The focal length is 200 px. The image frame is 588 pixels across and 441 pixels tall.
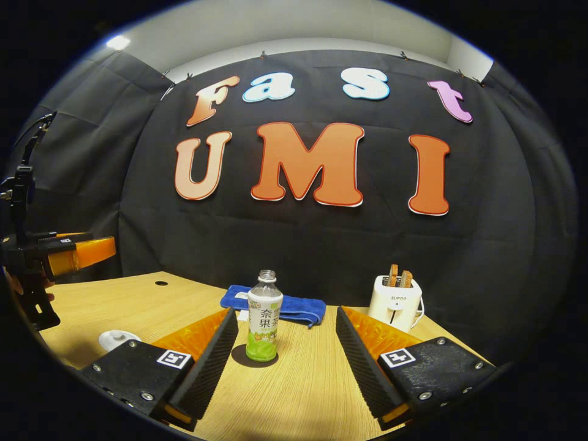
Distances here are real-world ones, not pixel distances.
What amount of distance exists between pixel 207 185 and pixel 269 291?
525 mm

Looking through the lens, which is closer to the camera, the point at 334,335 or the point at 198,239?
the point at 334,335

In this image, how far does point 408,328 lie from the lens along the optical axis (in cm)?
35.6

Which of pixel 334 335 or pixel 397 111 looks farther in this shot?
pixel 397 111

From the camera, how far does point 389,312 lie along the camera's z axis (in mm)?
367

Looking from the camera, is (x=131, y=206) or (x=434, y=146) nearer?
(x=434, y=146)

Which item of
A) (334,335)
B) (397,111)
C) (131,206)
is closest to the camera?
(334,335)

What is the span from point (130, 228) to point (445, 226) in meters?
1.23

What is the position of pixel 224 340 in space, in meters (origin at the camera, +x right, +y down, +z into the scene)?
(-0.044, 0.089, 0.099)

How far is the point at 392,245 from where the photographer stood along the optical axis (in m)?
0.55

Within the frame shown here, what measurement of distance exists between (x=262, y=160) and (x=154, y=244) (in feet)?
1.98

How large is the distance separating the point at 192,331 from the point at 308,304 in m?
0.54

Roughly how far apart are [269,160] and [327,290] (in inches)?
20.29

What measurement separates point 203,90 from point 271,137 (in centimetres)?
58.8

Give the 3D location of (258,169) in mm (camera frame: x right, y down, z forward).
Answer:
(-113, -188, 613)

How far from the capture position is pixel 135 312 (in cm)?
33.8

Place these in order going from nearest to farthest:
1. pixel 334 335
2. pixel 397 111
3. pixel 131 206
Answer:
pixel 334 335 → pixel 397 111 → pixel 131 206

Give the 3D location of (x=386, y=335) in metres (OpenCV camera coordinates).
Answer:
(0.060, 0.081, 0.092)

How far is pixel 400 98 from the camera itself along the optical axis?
0.52 metres

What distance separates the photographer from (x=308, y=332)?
1.439ft

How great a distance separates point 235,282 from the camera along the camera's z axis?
64.7 cm

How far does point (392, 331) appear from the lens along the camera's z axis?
0.10 meters

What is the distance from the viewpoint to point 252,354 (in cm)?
28.4
